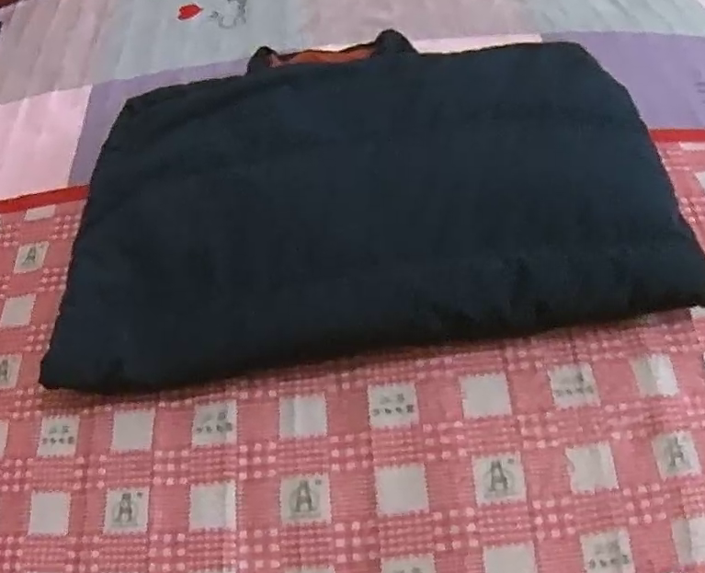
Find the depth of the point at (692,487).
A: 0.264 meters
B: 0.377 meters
B: 0.377 meters
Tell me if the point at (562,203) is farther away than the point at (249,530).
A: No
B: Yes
B: Yes
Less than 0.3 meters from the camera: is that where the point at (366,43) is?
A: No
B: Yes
A: No
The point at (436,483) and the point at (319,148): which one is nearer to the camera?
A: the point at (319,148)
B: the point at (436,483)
B: the point at (436,483)
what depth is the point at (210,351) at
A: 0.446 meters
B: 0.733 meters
A: 0.446 meters
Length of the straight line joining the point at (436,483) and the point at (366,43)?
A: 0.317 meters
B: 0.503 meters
B: 0.503 meters
